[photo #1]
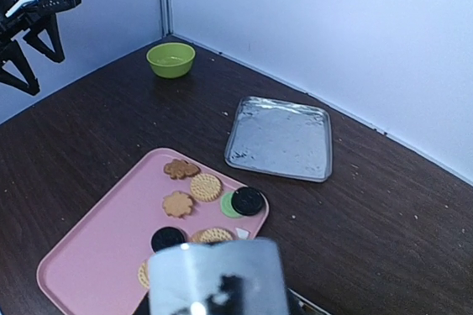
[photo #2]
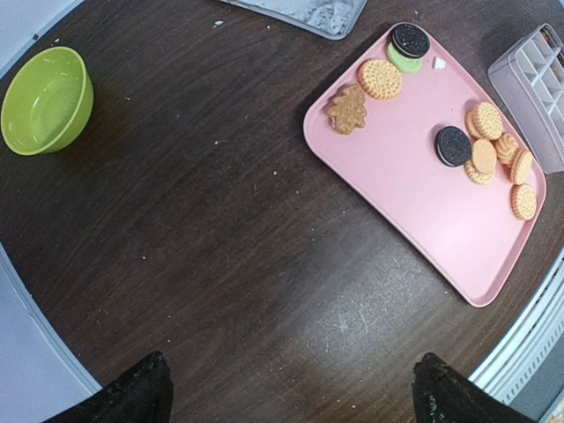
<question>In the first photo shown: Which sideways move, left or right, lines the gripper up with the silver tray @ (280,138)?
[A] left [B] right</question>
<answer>B</answer>
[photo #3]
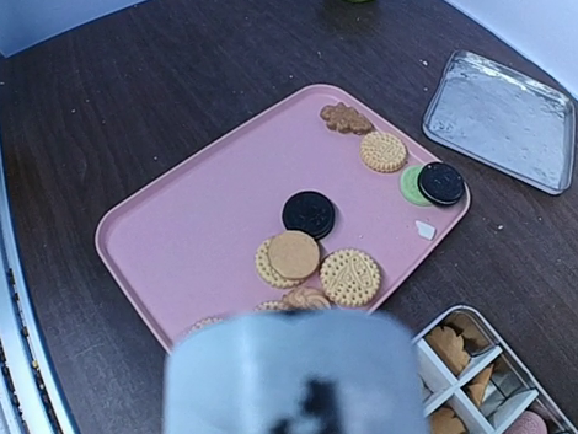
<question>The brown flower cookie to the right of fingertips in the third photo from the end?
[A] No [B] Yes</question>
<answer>A</answer>
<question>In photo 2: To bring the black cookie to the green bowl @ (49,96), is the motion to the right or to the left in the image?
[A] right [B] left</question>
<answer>B</answer>
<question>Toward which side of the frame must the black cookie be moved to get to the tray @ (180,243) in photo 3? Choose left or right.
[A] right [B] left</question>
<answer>B</answer>
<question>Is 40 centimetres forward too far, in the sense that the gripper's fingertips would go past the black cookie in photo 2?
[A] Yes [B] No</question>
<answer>A</answer>
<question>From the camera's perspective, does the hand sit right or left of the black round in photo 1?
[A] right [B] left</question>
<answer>B</answer>
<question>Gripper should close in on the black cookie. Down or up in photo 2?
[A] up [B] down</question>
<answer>A</answer>
